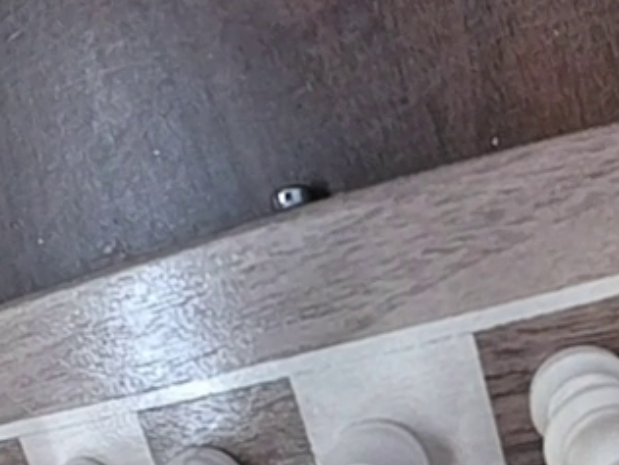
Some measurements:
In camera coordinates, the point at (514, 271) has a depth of 97 mm.
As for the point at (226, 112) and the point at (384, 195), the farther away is the point at (226, 112).
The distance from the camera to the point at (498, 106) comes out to 120 mm.
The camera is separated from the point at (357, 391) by 104 mm.
